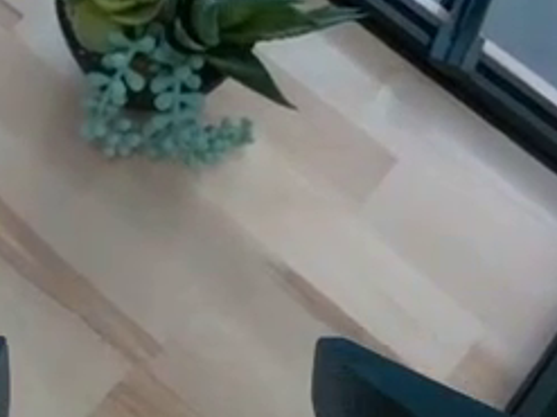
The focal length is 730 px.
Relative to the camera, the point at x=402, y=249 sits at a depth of 40.8cm.
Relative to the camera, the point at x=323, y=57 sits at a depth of 43.4cm.
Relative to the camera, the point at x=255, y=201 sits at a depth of 39.5cm.
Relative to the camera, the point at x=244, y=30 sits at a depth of 32.5cm.
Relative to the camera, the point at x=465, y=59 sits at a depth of 42.0cm.
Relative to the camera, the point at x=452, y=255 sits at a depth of 41.3cm.
